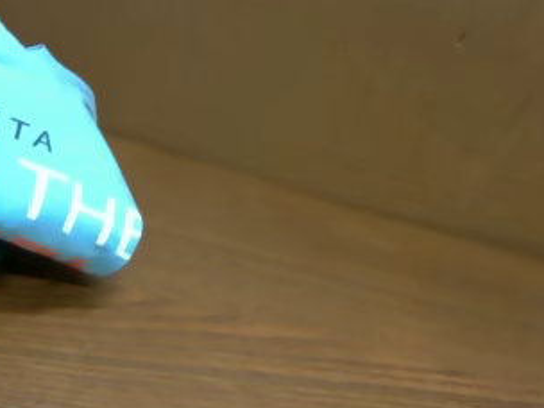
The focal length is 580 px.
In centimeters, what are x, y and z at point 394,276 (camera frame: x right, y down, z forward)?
(11.3, 6.8, 55.7)

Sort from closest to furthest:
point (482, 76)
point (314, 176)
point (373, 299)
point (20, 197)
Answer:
point (20, 197) < point (373, 299) < point (482, 76) < point (314, 176)

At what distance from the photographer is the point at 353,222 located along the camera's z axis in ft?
2.070

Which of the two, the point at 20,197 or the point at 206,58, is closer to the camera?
the point at 20,197

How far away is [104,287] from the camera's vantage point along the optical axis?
0.379 meters

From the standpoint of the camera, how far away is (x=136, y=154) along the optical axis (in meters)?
0.576

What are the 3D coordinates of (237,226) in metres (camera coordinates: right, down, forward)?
(-0.033, 0.020, 0.526)

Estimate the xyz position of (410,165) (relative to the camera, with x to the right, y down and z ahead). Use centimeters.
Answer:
(14.8, -4.1, 65.2)

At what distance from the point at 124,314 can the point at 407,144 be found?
0.384 m

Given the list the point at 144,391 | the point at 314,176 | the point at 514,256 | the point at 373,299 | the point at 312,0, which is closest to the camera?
the point at 144,391

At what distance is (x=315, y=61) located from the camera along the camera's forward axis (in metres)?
0.580

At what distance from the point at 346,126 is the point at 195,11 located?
192 mm

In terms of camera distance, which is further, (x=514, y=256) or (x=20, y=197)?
(x=514, y=256)

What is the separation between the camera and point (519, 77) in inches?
23.94

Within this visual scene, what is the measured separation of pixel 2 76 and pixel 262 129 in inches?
12.89

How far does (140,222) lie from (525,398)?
32.6cm

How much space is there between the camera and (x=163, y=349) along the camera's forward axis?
351 millimetres

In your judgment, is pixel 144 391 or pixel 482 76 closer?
pixel 144 391

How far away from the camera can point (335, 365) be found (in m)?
0.403

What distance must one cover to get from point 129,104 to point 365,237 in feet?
0.907

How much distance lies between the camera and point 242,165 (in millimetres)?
633

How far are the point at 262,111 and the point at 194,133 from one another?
74mm

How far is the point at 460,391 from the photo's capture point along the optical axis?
43.4cm
